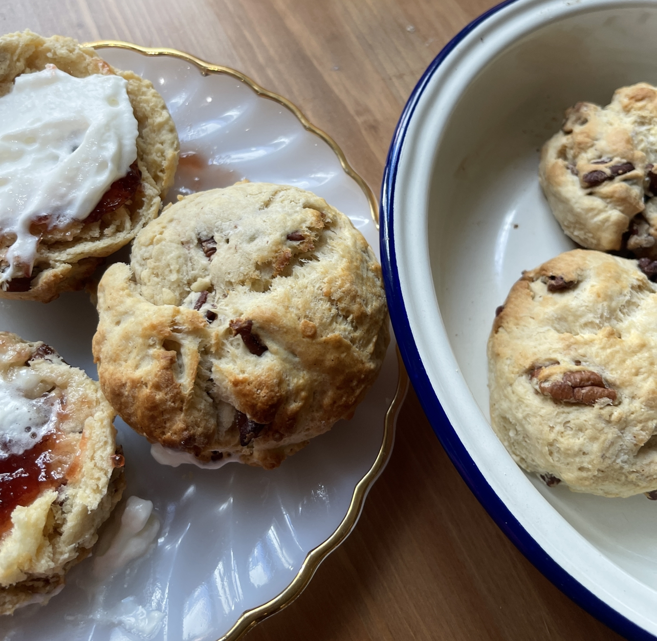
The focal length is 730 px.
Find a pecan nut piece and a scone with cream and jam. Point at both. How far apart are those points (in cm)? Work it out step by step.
Pecan nut piece: pixel (576, 388), depth ≈ 17.4 cm
Scone with cream and jam: pixel (240, 324), depth ≈ 17.2 cm
Difference in the image plane ≈ 8.1 cm
Depth difference = 17.4 - 17.2 = 0.2 cm
Distance = sqrt(difference in the image plane^2 + depth difference^2) = sqrt(8.1^2 + 0.2^2) = 8.1 cm
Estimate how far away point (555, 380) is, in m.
0.176
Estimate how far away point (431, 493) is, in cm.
20.3
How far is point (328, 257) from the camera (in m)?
0.182
